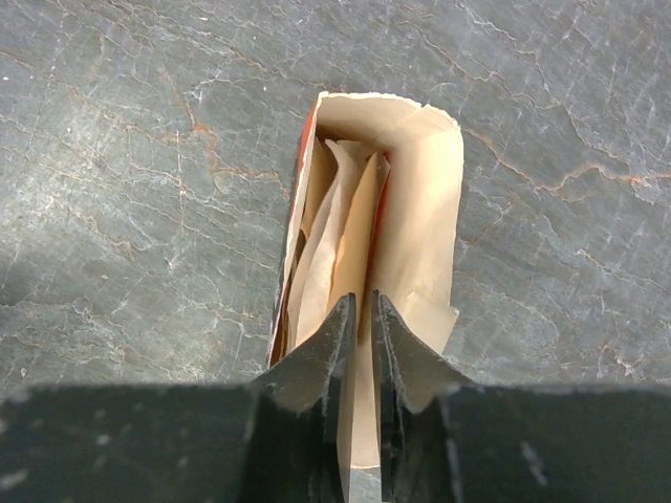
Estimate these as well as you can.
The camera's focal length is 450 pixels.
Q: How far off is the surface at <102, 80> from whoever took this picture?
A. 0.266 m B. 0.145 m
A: A
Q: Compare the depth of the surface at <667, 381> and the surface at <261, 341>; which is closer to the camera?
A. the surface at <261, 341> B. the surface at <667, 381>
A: A
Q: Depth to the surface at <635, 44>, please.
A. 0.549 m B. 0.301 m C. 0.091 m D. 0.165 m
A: B
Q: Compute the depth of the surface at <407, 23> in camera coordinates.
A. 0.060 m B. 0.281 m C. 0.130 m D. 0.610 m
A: B
